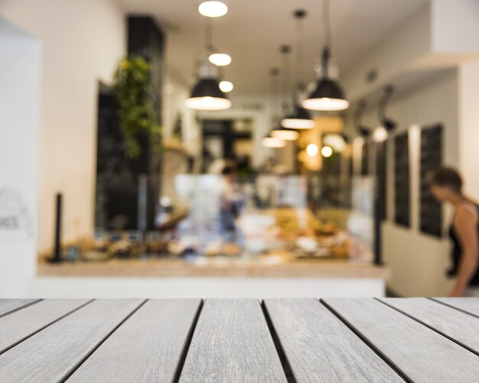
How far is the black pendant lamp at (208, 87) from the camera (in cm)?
317.2
